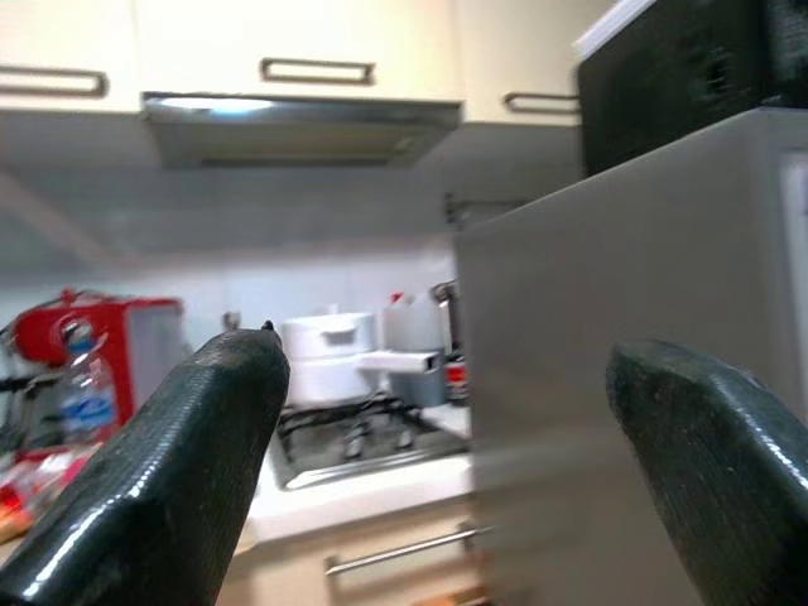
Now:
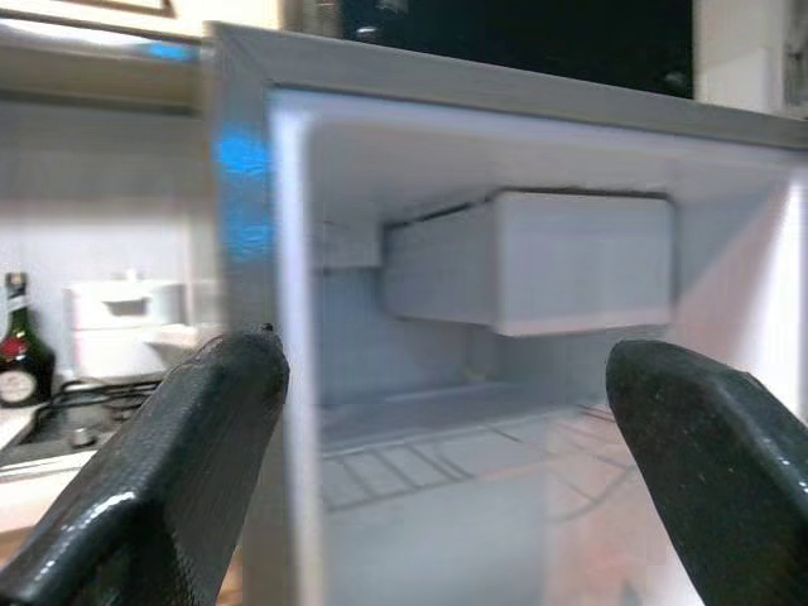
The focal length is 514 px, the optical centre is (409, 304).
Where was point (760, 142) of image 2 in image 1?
out of view
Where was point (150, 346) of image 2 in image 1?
[361, 372]
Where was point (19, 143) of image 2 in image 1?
[222, 200]
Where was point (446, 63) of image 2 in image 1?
out of view
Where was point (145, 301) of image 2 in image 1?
[353, 331]
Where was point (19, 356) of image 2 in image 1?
hidden
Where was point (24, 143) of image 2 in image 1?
[226, 200]
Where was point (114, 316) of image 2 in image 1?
[327, 346]
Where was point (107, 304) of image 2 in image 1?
[321, 336]
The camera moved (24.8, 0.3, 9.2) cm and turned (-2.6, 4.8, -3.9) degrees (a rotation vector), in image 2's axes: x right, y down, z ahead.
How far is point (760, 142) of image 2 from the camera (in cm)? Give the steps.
Same point in image 1: out of view, so can't triangulate
Estimated depth ~ 33.7 cm
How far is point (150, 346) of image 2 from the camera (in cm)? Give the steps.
Same point in image 1: (361, 372)
Lens distortion: small
Corrected for the turn = (361, 372) rotated by (2.6, -4.8, 3.9) degrees = (314, 344)
Disparity in x = 314 - 150 = 164 px
Pixels from centre = 314 - 409 = -95 px
Depth = (focal length * move right - pixels from centre * move ahead) / disparity = (514 * 24.8 - (-95) * 9.2) / 164 = (12747.2 - (-874)) / 164 = 13621.2 / 164 = 83.1 cm
